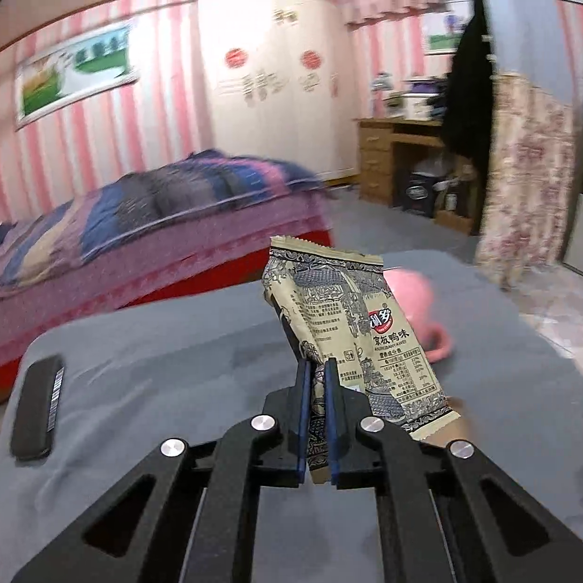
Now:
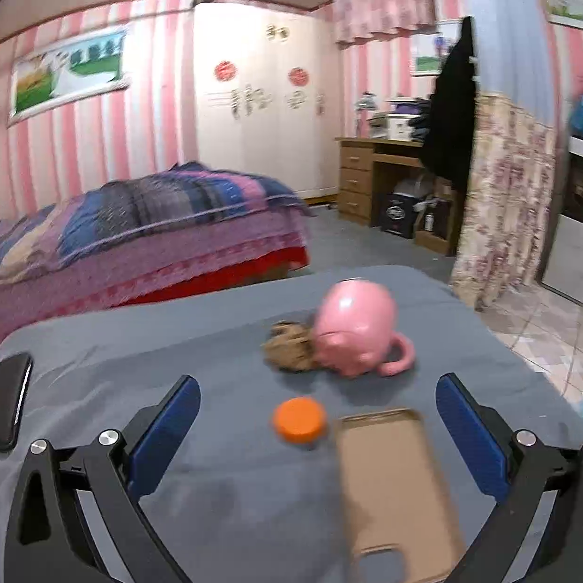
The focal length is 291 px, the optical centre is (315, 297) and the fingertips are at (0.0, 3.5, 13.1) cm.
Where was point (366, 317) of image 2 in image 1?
[408, 306]
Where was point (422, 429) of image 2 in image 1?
[466, 417]
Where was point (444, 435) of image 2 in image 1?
[485, 422]
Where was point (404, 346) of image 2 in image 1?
[443, 334]
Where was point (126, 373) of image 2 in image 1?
[164, 372]
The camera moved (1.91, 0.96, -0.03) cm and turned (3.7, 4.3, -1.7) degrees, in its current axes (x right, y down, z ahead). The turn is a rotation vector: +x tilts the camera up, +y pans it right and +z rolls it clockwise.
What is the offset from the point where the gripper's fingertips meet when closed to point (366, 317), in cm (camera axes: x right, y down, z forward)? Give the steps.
Match in image 1: (408, 306)
Lens distortion: too large to triangulate
Depth ≈ 25.3 cm
Right of the camera = (x − centre x) × depth ÷ focal length = (366 − 315) × 25.3 ÷ 291 = 4.4 cm
Down from the camera = (y − centre y) × depth ÷ focal length = (317 − 297) × 25.3 ÷ 291 = 1.7 cm
From the fingertips = (right, down, depth) − fingertips = (4.4, 1.7, 25.3) − (0.0, 3.5, 13.1) = (4.4, -1.8, 12.2) cm
Would the fingertips close on that exact spot? no
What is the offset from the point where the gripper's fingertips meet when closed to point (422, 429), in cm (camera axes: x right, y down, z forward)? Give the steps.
Match in image 1: (466, 417)
Lens distortion: too large to triangulate
Depth ≈ 20.8 cm
Right of the camera ≈ 8.7 cm
Down from the camera ≈ 10.8 cm
From the fingertips = (right, down, depth) − fingertips = (8.7, 10.8, 20.8) − (0.0, 3.5, 13.1) = (8.7, 7.3, 7.7) cm
Would the fingertips close on that exact spot? no
